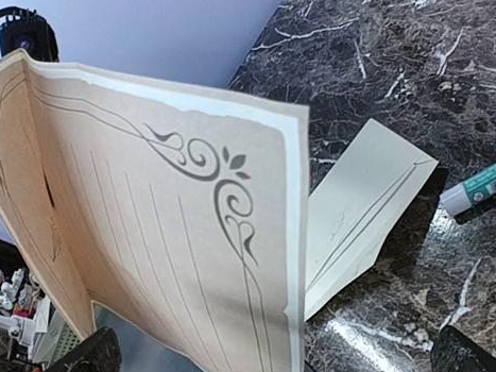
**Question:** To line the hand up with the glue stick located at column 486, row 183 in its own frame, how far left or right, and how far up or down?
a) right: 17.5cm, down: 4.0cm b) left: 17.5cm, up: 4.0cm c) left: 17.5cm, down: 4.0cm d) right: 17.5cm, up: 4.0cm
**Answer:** a) right: 17.5cm, down: 4.0cm

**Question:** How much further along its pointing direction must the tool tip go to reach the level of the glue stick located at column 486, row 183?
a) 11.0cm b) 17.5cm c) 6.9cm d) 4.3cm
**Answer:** b) 17.5cm

